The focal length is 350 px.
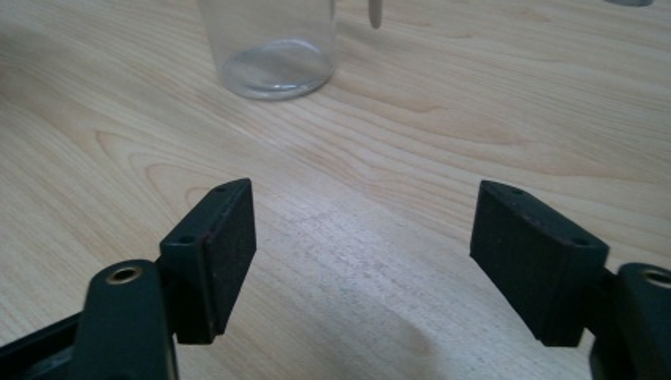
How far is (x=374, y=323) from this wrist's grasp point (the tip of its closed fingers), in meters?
0.045

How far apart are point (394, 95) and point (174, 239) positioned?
176mm

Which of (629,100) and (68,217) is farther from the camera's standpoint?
(629,100)

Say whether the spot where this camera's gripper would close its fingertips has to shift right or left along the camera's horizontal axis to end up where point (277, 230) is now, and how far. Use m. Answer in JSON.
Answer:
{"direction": "left", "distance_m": 0.034}

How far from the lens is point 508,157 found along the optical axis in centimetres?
17.9

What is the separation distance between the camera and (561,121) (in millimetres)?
198

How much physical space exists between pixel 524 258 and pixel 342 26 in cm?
24.6

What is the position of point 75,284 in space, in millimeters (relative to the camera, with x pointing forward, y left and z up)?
(135, 103, -37)

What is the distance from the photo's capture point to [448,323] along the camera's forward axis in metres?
0.125

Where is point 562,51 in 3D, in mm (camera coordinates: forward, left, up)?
(248, -165, 100)

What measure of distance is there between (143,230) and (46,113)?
12.0 centimetres

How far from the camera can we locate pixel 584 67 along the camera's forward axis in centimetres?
23.5

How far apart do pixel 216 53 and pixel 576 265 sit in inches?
7.86

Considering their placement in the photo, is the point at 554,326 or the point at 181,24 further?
the point at 181,24

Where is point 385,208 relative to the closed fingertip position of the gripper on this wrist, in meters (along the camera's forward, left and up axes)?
(0.046, -0.014, -0.002)

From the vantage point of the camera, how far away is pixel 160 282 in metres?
0.061

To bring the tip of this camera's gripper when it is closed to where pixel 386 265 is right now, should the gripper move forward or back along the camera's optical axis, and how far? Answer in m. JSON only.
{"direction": "forward", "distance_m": 0.028}

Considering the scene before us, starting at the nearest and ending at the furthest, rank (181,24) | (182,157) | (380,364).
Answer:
(380,364), (182,157), (181,24)

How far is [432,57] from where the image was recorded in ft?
0.796

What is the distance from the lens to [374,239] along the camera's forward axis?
0.148 m

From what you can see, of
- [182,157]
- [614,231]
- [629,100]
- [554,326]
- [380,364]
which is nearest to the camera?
[554,326]

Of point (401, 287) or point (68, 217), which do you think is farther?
point (68, 217)

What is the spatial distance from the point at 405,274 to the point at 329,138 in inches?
3.39

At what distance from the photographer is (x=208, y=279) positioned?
6.9 cm

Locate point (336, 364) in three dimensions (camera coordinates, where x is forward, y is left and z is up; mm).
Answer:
(117, 0, -60)

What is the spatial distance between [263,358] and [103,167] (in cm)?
13.1

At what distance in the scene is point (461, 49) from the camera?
0.816 ft
